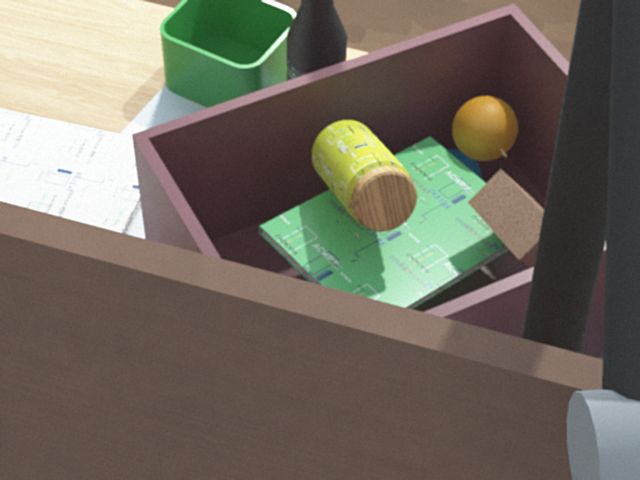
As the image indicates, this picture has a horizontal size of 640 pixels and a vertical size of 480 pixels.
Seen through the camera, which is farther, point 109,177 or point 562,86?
point 109,177

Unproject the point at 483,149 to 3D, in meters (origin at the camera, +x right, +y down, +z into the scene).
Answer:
(0.158, -0.088, 1.349)

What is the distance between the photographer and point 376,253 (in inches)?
49.66

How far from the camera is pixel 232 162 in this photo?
1.308 metres

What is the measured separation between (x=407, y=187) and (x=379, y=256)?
84mm

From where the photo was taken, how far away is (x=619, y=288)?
1.964 feet

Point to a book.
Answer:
[399,253]

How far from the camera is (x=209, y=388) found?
751 millimetres

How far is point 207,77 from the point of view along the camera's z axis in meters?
1.465

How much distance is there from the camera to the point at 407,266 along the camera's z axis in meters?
1.255

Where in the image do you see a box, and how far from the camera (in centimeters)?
(510,215), 122.3 centimeters

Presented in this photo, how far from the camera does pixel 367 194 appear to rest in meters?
1.196

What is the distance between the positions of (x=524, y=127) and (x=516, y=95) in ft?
0.110

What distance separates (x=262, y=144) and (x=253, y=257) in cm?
11.9

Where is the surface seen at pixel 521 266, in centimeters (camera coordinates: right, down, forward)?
(19.6, 2.6, 135.8)

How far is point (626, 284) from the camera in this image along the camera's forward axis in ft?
1.956

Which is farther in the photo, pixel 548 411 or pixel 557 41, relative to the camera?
pixel 557 41

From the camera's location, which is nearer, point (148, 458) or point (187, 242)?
point (148, 458)

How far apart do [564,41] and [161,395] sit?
7.611 ft
